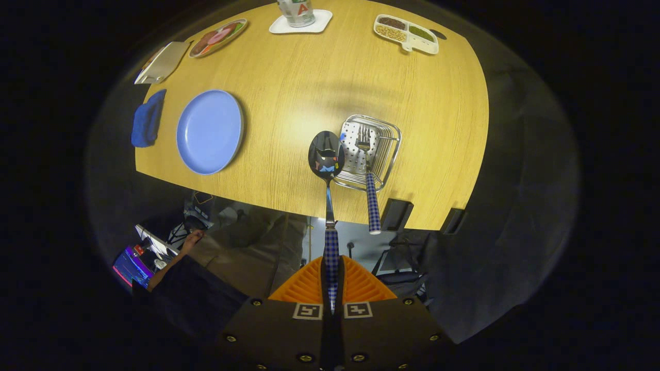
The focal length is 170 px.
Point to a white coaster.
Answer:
(321, 21)

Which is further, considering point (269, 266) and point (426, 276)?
point (426, 276)

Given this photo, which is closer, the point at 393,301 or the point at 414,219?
the point at 393,301

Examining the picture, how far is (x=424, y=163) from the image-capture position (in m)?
0.308

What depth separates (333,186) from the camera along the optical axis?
1.109ft

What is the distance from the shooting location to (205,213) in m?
0.807

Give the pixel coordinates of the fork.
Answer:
(367,175)

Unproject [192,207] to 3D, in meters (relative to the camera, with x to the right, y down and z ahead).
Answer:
(-0.895, 0.113, 0.789)

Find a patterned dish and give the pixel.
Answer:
(217, 37)

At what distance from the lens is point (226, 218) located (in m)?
1.206

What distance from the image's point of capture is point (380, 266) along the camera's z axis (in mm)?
1339

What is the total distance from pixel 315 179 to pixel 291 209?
9.5 cm

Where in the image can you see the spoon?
[327, 154]

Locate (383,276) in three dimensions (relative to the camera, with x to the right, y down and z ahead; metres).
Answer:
(0.320, 0.619, 0.927)

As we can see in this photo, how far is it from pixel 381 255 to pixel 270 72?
1.491 meters

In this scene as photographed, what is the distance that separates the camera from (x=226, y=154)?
291 millimetres

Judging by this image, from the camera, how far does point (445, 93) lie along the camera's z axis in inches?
9.41

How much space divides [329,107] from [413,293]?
130.9cm

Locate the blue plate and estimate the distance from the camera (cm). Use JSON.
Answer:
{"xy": [209, 131], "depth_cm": 27.4}

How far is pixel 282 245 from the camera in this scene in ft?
1.715

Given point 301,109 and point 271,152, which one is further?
point 271,152

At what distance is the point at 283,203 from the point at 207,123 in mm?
279

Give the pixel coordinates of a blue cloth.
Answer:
(148, 118)
